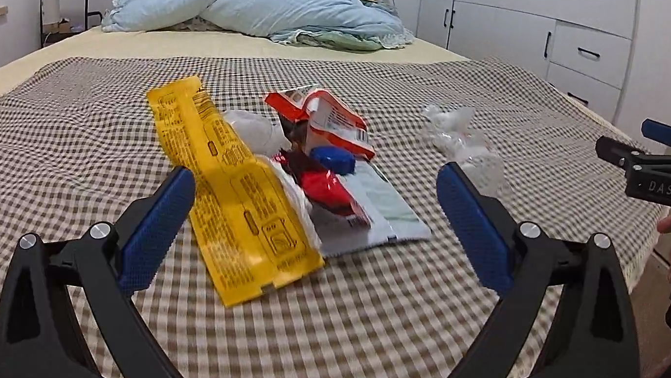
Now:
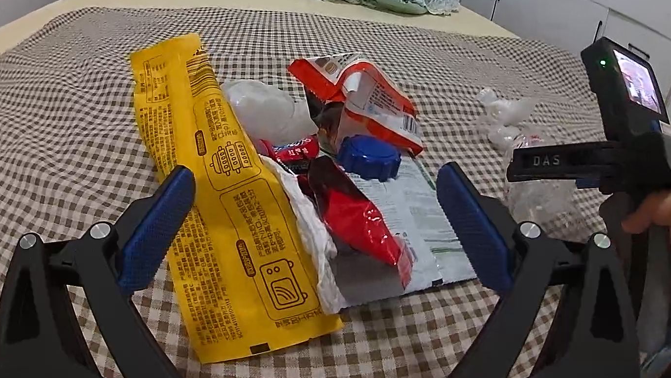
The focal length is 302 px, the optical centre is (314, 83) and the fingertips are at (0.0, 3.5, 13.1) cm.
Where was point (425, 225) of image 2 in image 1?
[380, 203]
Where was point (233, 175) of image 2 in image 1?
[238, 165]
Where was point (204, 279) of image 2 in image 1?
[222, 241]
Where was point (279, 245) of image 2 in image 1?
[274, 209]
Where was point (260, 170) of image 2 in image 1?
[256, 160]
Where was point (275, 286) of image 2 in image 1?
[273, 239]
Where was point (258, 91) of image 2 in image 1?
[244, 117]
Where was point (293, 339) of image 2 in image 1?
[290, 278]
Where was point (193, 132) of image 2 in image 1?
[206, 142]
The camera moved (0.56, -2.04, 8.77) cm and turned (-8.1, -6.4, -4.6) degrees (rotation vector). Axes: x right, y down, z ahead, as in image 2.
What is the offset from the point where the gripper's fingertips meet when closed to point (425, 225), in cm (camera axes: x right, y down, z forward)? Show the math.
In image 1: (380, 203)
Lens distortion: too large to triangulate
Estimated depth ~ 19.3 cm
Right of the camera ~ 8.2 cm
Down from the camera ~ 10.4 cm
Offset = (right, down, depth) - fingertips = (8.2, 10.4, 19.3) - (0.0, 3.5, 13.1) = (8.2, 6.9, 6.2) cm
Between the fingers? no
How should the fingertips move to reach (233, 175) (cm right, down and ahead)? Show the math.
In image 1: (238, 165)
Lens distortion: small
Corrected for the turn = (238, 165) rotated by (8.1, 6.4, 4.6) degrees = (270, 115)
Disparity in y = 115 - 175 = -60 px
Pixels from centre = 115 - 83 = 32 px
Depth = (focal length * move down - pixels from centre * move ahead) / disparity = (302 * (-2.04) - 32 * 8.77) / (-60) = (-616.08 - 280.64) / (-60) = -896.72 / (-60) = 14.9 cm
Right of the camera ~ -4.2 cm
Down from the camera ~ 4.8 cm
Offset = (right, down, depth) - fingertips = (-4.2, 4.8, 14.9) - (0.0, 3.5, 13.1) = (-4.2, 1.3, 1.8) cm
Between the fingers? maybe
